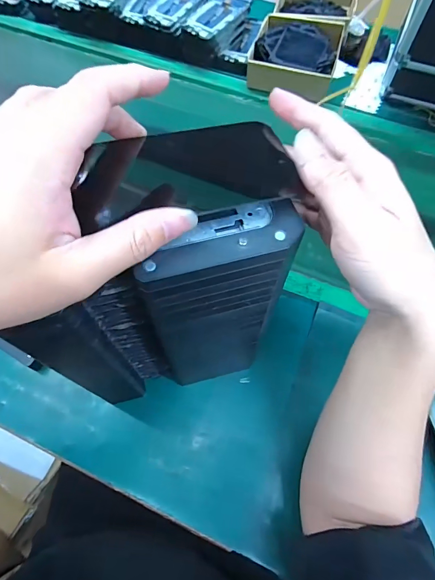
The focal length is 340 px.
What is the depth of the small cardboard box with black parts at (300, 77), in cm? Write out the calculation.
Edge pixels: (250, 49), (335, 66)
Real span ≈ 18.0 cm
Span in the image = √((335 − 250)² + (66 − 49)²) = 87 px
Depth = focal length × real span / span in the image = 340 × 18.0 / 87 = 70.3 cm
